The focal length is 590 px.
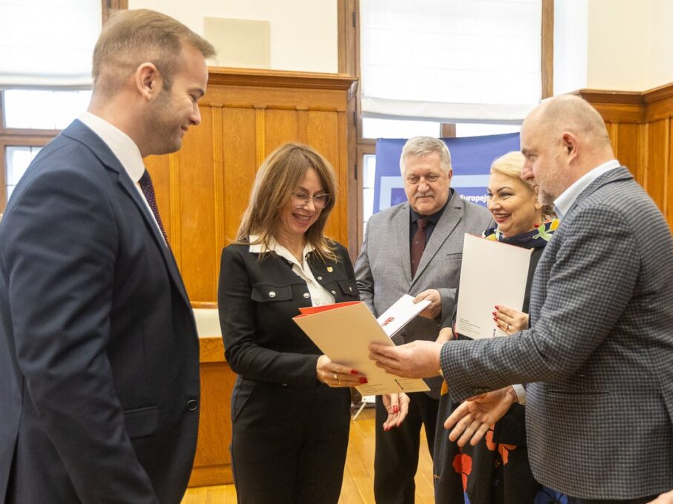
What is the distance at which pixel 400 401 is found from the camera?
86.3 inches

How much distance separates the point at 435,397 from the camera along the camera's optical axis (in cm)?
239

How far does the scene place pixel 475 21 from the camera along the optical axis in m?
5.44

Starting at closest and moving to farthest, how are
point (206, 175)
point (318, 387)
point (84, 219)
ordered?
point (84, 219) < point (318, 387) < point (206, 175)

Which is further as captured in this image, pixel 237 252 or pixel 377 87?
pixel 377 87

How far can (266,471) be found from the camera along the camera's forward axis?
1805 millimetres

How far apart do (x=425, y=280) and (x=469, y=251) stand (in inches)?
20.9

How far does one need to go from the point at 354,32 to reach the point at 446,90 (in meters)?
1.00

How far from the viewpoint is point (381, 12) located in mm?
5214

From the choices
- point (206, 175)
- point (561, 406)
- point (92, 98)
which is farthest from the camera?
point (206, 175)

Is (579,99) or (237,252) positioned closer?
(579,99)

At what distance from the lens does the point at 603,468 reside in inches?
53.0

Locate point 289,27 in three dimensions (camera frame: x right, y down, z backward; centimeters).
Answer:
(-39, -188, -492)

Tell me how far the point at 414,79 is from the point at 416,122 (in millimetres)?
439

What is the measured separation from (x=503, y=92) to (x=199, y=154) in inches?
114

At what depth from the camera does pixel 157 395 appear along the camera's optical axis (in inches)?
45.0

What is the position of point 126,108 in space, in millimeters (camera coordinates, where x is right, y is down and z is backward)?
(-415, -284, -1166)

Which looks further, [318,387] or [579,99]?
[318,387]

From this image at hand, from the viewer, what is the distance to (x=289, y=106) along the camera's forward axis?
4.83m

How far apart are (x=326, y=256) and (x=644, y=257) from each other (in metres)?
1.05

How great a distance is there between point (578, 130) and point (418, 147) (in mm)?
1180

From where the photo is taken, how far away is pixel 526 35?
18.2 feet

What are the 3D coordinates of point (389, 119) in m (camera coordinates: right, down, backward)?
(0.49, -1.22, -5.42)
